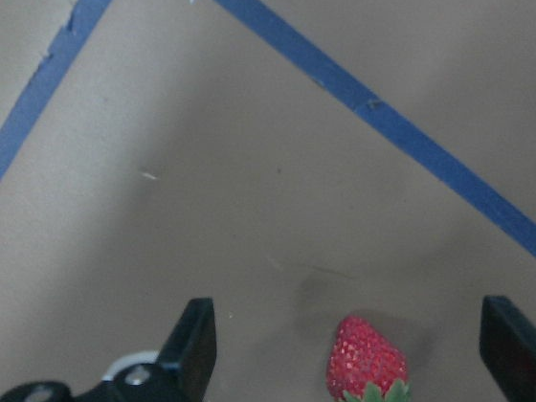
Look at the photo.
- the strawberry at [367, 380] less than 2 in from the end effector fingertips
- Yes
